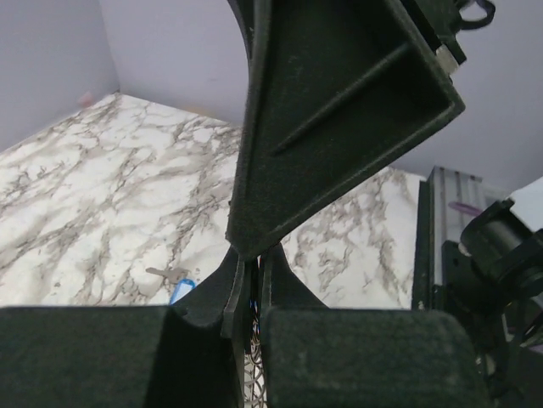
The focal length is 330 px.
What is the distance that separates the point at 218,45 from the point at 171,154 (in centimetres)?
23.8

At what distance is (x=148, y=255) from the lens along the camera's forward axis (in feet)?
1.464

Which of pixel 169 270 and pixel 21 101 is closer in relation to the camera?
pixel 169 270

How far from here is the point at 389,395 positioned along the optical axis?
2.9 centimetres

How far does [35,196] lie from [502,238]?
62.7 centimetres

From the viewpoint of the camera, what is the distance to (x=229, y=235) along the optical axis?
110mm

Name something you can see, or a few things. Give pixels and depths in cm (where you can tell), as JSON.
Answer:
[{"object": "blue tag", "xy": [181, 291]}, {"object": "loose key", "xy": [164, 274], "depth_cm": 42.7}]

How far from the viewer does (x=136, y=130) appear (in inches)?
26.25

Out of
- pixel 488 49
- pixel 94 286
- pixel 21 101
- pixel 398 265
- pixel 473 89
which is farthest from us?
pixel 21 101

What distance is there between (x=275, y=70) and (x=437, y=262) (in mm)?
471

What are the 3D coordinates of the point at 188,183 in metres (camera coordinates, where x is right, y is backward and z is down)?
(-0.145, -0.564, -0.042)

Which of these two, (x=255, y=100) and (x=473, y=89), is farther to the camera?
(x=473, y=89)

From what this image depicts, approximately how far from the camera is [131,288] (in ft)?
1.335

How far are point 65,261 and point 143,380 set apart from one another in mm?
474

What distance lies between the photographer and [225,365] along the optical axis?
0.059 metres

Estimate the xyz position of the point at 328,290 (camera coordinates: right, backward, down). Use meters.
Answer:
(0.071, -0.434, 0.107)

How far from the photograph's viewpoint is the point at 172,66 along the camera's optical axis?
71.8cm

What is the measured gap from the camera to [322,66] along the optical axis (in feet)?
0.321
